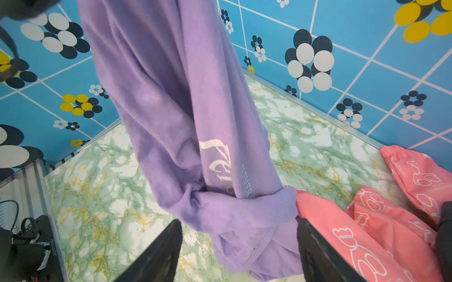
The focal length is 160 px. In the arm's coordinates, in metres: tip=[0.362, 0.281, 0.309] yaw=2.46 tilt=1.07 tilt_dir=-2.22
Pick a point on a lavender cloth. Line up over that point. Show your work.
Lavender cloth: at (204, 113)
Where the gripper would land: (245, 244)
Error right in the image ≈ -0.022 m
Error up in the image ≈ 0.072 m
Image right, in the arm's axes = (cos(yaw), sin(yaw)) = (cos(2.46), sin(2.46)) = (-0.777, 0.630)
Image up, in the arm's axes = (-sin(yaw), cos(yaw)) = (-0.630, -0.777)
Move = error right * image right + error up * image up = -0.022 * (-0.777, 0.630) + 0.072 * (-0.630, -0.777) = (-0.028, -0.070) m
Goal = tip + move = (0.362, 0.281) + (-0.028, -0.070) = (0.334, 0.211) m
Distance to move = sqrt((-0.028)^2 + (-0.070)^2) = 0.075 m
Lined up already (within 0.02 m)? 0.075 >= 0.02, so no
